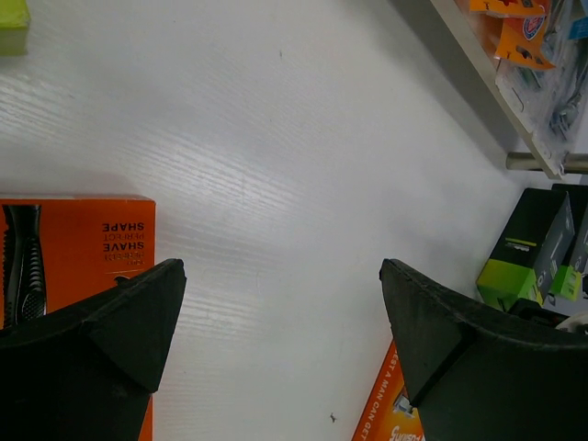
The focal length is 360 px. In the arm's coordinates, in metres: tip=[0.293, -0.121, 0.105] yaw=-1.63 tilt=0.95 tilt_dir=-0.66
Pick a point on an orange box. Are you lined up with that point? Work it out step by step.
Orange box: pixel (389, 418)
Going straight down, the gripper lands at: (190, 232)
Offset right in the image ≈ 0.191 m
Offset up in the image ≈ -0.214 m
Image right, in the arm's axes = (cos(yaw), sin(yaw)) = (cos(-1.63), sin(-1.63)) = (-0.059, -0.998)
Image up, in the arm's axes = (-sin(yaw), cos(yaw)) = (0.998, -0.059)
Move = offset right × image right + offset up × image up = 0.191 × (-0.059, -0.998) + (-0.214) × (0.998, -0.059) = (-0.225, -0.178) m
Goal = tip + move = (0.293, -0.121) + (-0.225, -0.178) = (0.068, -0.299) m
Distance to move = √((-0.225)² + (-0.178)²) = 0.287 m
Lined up (within 0.02 m)? 0.287 ≥ 0.02, so no
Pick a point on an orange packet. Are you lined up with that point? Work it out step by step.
Orange packet: pixel (521, 39)
Going straight down, the gripper lands at: (190, 232)
Offset right in the image ≈ 0.242 m
Offset up in the image ≈ 0.140 m
Image right, in the arm's axes = (cos(yaw), sin(yaw)) = (cos(-1.63), sin(-1.63)) = (-0.059, -0.998)
Image up, in the arm's axes = (-sin(yaw), cos(yaw)) = (0.998, -0.059)
Move = offset right × image right + offset up × image up = 0.242 × (-0.059, -0.998) + 0.140 × (0.998, -0.059) = (0.125, -0.250) m
Goal = tip + move = (0.293, -0.121) + (0.125, -0.250) = (0.418, -0.371) m
Distance to move = √(0.125² + (-0.250)²) = 0.280 m
Lined up (within 0.02 m)? 0.280 ≥ 0.02, so no
